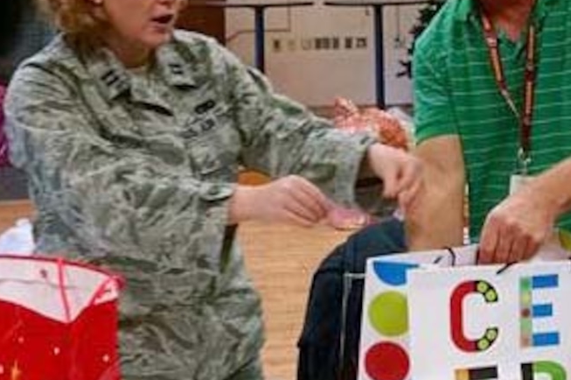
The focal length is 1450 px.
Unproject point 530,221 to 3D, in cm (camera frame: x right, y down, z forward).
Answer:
(30, 4, 177)

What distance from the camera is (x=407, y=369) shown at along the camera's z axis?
5.36ft

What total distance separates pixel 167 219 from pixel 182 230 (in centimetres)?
3

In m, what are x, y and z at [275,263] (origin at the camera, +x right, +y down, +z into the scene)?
(-0.05, 0.33, 6.58)

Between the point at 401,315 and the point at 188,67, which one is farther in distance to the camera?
the point at 188,67

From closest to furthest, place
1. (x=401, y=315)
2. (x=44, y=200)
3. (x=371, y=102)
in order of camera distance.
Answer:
(x=401, y=315) → (x=44, y=200) → (x=371, y=102)

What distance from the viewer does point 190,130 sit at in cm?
218

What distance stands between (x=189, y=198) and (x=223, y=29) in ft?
30.9

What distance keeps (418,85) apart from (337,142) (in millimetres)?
178

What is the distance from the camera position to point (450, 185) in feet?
7.23

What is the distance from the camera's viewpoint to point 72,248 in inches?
83.2

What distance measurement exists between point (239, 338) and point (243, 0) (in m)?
9.65

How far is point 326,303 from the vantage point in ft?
8.70

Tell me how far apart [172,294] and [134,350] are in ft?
0.34

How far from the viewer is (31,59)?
218 cm

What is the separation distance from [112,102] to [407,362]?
2.32 feet

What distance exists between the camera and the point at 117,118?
2.12 meters

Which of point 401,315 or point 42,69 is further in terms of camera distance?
point 42,69

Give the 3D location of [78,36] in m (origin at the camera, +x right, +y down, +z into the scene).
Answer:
(-0.30, -0.22, 2.13)

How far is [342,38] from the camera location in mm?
11881

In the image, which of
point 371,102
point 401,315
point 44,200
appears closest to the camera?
point 401,315

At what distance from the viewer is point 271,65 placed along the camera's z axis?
11.8m

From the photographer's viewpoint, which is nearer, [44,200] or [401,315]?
[401,315]
